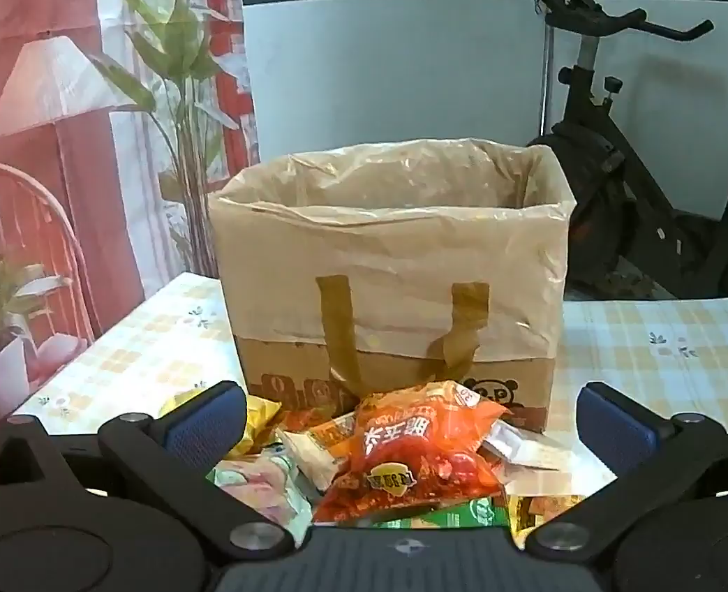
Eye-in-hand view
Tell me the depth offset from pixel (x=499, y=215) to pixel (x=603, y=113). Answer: 91.6 cm
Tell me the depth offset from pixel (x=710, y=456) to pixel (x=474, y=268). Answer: 31.7 cm
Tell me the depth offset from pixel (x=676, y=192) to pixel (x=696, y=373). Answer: -90.3 cm
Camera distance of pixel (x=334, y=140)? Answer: 143.6 cm
